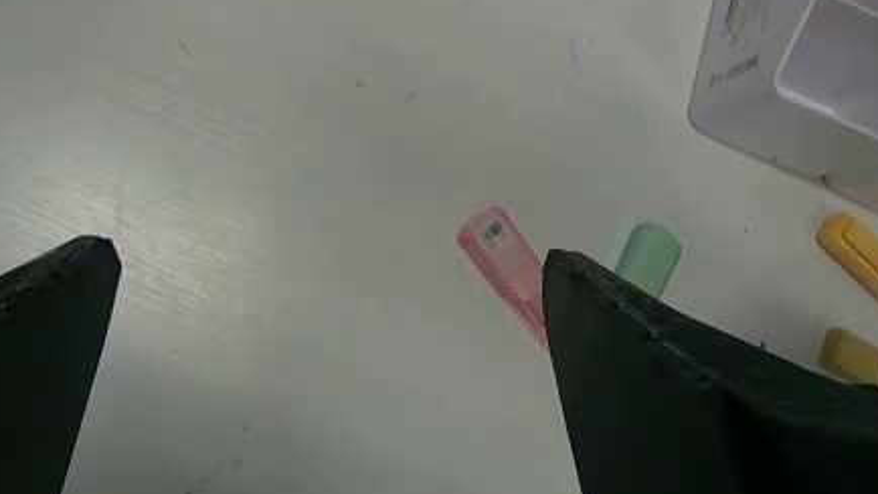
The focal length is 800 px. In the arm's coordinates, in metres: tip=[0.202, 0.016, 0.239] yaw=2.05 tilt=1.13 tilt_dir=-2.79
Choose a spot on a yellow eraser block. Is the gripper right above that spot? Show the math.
Yellow eraser block: at (848, 355)
Going straight down, the gripper lands at: (220, 320)
Gap right in the image ≈ 0.337 m
Gap up in the image ≈ -0.015 m
Image right, in the arm's axes = (cos(yaw), sin(yaw)) = (cos(2.05), sin(2.05)) = (-0.461, 0.887)
Image up, in the arm's axes = (-sin(yaw), cos(yaw)) = (-0.887, -0.461)
Move = gap right * image right + gap up * image up = 0.337 * (-0.461, 0.887) + (-0.015) * (-0.887, -0.461) = (-0.142, 0.306) m
Goal = tip + move = (0.202, 0.016) + (-0.142, 0.306) = (0.060, 0.322) m
Length of the move = sqrt((-0.142)^2 + 0.306^2) = 0.337 m
Lined up (within 0.02 m)? 0.337 >= 0.02, so no
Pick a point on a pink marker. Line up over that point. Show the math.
Pink marker: at (488, 237)
Going straight down, the gripper lands at: (220, 320)
Gap right in the image ≈ 0.128 m
Gap up in the image ≈ 0.042 m
Image right, in the arm's axes = (cos(yaw), sin(yaw)) = (cos(2.05), sin(2.05)) = (-0.461, 0.887)
Image up, in the arm's axes = (-sin(yaw), cos(yaw)) = (-0.887, -0.461)
Move = gap right * image right + gap up * image up = 0.128 * (-0.461, 0.887) + 0.042 * (-0.887, -0.461) = (-0.096, 0.094) m
Goal = tip + move = (0.202, 0.016) + (-0.096, 0.094) = (0.106, 0.110) m
Length of the move = sqrt((-0.096)^2 + 0.094^2) = 0.134 m
Already lined up (within 0.02 m)? 0.134 >= 0.02, so no
